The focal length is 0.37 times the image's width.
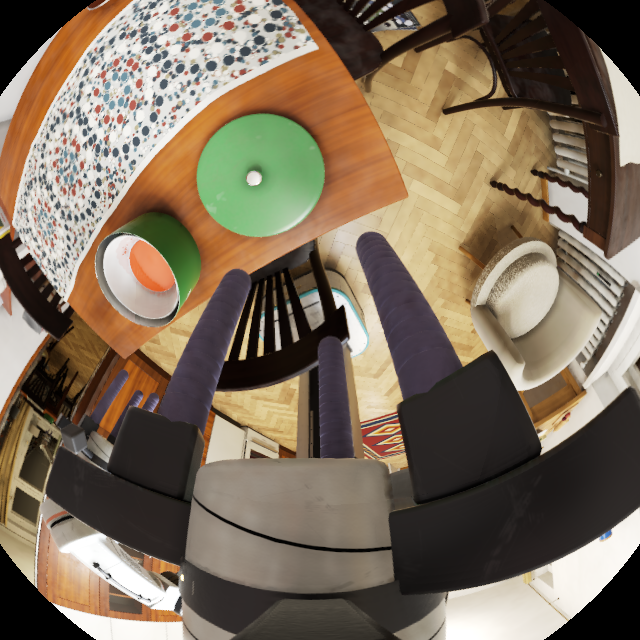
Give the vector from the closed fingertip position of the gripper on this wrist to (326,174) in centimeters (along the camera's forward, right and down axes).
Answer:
(12.6, 1.3, -17.0)

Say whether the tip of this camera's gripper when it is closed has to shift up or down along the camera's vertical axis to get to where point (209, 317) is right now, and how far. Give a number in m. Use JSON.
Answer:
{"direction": "down", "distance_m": 0.017}

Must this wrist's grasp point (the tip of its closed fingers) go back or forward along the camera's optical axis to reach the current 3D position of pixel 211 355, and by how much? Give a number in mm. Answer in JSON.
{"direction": "back", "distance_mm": 61}

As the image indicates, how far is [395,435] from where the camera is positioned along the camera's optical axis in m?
2.805

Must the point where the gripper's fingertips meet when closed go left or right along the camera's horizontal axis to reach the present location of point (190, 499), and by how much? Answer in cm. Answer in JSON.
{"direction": "left", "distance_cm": 3.2}

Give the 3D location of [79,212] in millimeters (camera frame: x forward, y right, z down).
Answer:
(239, -450, -201)

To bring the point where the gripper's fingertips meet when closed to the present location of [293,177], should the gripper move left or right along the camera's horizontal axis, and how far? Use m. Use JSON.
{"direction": "left", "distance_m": 0.028}

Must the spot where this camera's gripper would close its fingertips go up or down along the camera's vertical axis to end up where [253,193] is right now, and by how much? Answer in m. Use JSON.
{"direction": "up", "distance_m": 0.143}

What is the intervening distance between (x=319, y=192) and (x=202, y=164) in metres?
0.159

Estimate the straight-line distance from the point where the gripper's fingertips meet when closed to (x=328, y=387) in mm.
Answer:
58

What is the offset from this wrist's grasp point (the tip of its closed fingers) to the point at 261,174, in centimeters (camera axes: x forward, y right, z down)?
(9.6, -6.5, -15.4)

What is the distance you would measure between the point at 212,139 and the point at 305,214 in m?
0.162

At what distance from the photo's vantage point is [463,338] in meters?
1.599

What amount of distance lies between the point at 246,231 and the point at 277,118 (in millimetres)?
158

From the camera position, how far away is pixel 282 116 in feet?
0.692

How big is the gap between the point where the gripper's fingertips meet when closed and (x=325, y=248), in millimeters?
1053

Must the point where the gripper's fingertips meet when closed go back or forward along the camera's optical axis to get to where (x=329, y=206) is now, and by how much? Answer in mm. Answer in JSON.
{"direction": "forward", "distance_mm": 155}

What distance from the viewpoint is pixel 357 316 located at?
1.092 m

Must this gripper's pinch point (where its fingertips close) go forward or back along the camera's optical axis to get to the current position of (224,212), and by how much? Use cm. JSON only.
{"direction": "forward", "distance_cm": 13.7}

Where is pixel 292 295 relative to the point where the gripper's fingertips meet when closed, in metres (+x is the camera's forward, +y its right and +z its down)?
(0.472, -0.067, -0.046)
